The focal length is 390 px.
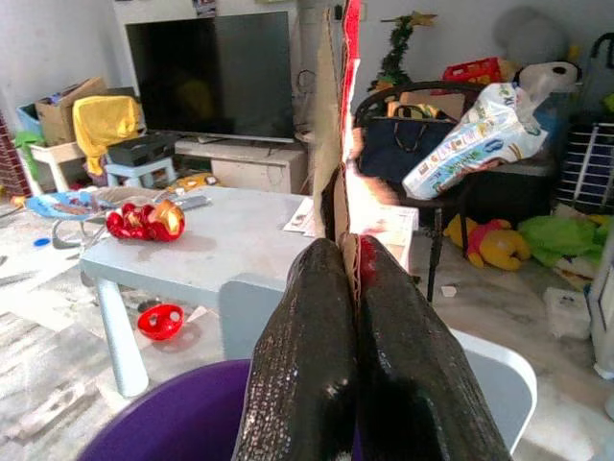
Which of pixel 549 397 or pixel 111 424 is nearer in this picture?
pixel 111 424

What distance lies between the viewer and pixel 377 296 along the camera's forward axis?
69mm

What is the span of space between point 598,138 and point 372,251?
174.0 cm

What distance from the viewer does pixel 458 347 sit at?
6.4cm

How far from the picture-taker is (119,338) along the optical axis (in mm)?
998

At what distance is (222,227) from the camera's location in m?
0.987

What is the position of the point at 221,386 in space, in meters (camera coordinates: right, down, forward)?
(-0.082, 0.163, 0.393)

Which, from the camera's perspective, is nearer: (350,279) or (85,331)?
(350,279)

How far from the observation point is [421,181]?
119.0 cm

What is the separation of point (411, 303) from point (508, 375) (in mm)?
340

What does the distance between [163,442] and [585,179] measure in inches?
66.04

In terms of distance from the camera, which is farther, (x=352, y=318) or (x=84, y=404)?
(x=84, y=404)

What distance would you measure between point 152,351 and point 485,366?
3.667ft

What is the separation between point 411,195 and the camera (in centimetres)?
123.2

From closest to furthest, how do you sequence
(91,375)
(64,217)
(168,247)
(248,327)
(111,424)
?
(111,424), (248,327), (168,247), (91,375), (64,217)

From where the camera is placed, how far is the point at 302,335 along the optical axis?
0.061 metres

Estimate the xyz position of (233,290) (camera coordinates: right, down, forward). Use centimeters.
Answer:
(-8.4, 7.8, 47.4)

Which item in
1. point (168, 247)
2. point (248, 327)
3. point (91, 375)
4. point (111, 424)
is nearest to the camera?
point (111, 424)

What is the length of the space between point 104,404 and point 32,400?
0.213m

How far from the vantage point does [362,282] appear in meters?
0.074

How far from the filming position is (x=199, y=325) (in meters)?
1.328

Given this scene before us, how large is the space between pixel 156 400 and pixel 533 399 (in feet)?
1.119

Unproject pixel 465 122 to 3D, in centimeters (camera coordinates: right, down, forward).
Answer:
(49.1, -31.2, 115.3)
